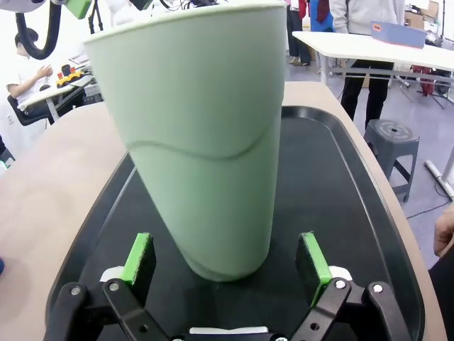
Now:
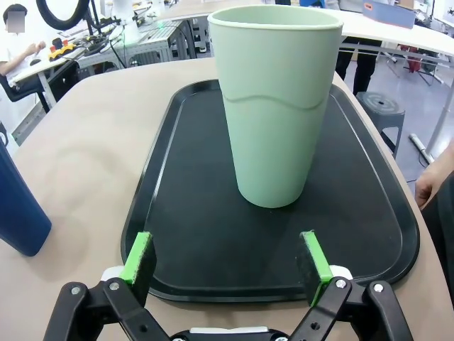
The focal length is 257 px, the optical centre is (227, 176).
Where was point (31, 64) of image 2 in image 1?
[41, 89]
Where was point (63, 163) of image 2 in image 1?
[29, 199]
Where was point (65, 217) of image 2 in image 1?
[17, 259]
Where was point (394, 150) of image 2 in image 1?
[409, 180]
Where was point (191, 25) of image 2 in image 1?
hidden
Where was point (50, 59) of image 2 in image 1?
[58, 85]
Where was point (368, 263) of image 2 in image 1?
out of view
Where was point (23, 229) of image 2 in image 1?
out of view
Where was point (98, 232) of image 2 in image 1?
[39, 281]
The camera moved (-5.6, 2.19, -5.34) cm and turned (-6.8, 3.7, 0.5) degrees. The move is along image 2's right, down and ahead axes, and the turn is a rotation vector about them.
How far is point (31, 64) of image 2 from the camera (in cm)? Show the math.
In image 1: (41, 89)
Lens distortion: too large to triangulate
Estimated depth ≈ 147.6 cm
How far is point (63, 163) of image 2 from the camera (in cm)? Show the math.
In image 1: (29, 199)
Lens distortion: too large to triangulate
Estimated depth ≈ 31.4 cm
